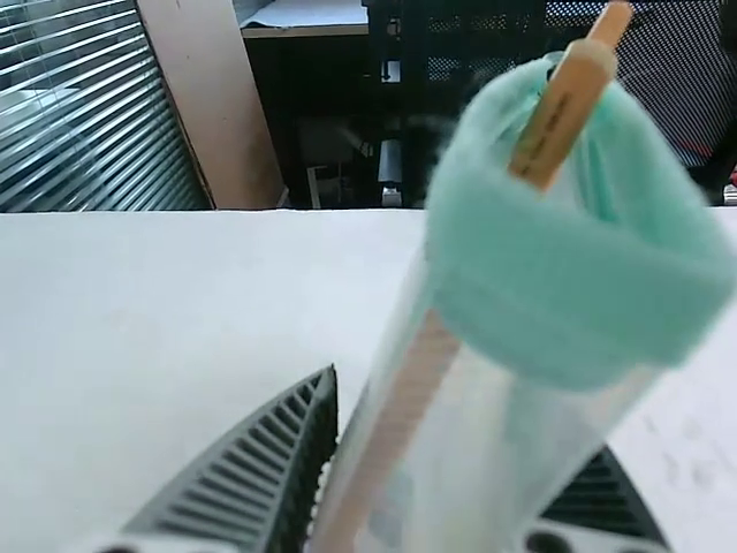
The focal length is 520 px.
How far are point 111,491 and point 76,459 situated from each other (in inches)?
1.37

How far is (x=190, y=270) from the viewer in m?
0.407

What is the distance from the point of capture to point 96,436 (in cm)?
28.9

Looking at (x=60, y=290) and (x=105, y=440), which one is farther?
(x=60, y=290)

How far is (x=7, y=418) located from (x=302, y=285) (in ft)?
0.640

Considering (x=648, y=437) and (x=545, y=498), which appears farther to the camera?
(x=648, y=437)

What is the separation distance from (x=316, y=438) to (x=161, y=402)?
8.77 inches

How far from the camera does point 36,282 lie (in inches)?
16.56

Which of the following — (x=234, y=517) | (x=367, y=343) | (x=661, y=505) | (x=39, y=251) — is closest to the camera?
(x=234, y=517)

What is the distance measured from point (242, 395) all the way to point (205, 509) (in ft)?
0.728

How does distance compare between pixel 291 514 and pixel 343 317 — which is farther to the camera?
pixel 343 317

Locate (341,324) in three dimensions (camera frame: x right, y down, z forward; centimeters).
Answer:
(-1.7, 2.6, 33.6)

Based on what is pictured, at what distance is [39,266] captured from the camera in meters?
0.441

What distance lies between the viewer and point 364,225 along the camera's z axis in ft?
1.400

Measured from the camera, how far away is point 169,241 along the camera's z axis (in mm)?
446

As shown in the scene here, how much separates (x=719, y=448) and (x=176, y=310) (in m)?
0.329

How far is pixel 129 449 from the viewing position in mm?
279

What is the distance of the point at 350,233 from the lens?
0.420m

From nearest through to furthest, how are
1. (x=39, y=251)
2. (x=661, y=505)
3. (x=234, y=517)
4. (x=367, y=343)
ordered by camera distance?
(x=234, y=517) < (x=661, y=505) < (x=367, y=343) < (x=39, y=251)

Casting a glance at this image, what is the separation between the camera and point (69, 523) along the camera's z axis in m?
0.249

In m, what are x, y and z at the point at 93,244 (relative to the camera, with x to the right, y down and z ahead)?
(-0.240, -0.034, 0.457)

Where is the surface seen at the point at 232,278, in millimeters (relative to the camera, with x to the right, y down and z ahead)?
(-102, -4, 392)

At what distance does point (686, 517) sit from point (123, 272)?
39.8cm
